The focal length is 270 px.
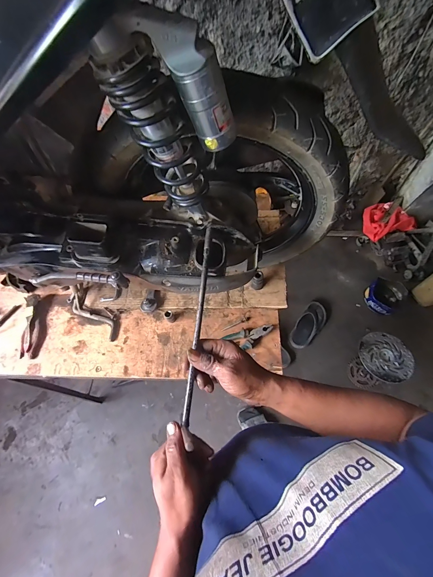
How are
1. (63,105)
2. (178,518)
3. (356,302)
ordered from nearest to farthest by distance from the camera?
(178,518) < (63,105) < (356,302)

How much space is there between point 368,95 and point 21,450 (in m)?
1.672

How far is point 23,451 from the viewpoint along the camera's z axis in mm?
1213

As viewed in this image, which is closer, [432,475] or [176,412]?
[432,475]

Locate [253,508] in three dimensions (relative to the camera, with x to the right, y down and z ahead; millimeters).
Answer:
(37, 220, 271)

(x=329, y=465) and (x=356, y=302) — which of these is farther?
(x=356, y=302)

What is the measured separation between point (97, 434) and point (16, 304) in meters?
0.774

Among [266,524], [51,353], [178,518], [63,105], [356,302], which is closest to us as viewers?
[266,524]

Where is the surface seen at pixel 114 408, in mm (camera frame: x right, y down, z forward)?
(-479, 566, 1280)

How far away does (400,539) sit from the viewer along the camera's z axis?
6.99 inches

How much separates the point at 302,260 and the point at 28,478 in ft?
5.497

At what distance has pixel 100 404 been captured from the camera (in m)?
1.292

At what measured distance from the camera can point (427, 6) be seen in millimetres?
939

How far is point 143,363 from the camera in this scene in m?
0.676

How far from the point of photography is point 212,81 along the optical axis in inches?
10.28

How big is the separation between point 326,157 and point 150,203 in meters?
0.285

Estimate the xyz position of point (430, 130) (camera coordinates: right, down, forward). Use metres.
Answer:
(1.044, -0.773, 1.326)

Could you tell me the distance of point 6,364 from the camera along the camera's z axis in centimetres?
69.9

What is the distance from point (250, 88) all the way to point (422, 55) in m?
1.208

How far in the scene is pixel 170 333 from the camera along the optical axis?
713 millimetres

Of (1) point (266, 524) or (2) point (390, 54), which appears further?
(2) point (390, 54)

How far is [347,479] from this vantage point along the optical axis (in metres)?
0.230

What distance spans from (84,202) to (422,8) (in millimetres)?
1348
